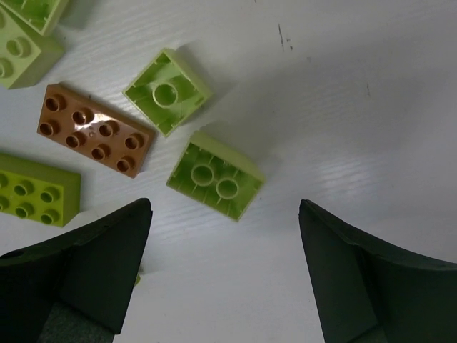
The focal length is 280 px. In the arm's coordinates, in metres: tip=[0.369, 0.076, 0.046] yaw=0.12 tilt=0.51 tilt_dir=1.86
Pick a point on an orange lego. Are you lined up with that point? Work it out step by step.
Orange lego: at (95, 131)
Where the gripper would land: (226, 195)
Offset right in the image ≈ -0.078 m
Offset up in the image ≈ 0.034 m
Image right, in the arm's axes = (cos(yaw), sin(yaw)) = (cos(0.12), sin(0.12)) = (0.993, 0.120)
Image up, in the arm's axes = (-sin(yaw), cos(yaw)) = (-0.120, 0.993)
Move = offset right × image right + offset up × image up = -0.078 × (0.993, 0.120) + 0.034 × (-0.120, 0.993) = (-0.082, 0.024) m
Target = tip + move = (0.369, 0.076) + (-0.082, 0.024) = (0.287, 0.100) m
Distance to move = √((-0.082)² + 0.024²) = 0.085 m
Lined up (within 0.02 m)? 0.085 ≥ 0.02, so no
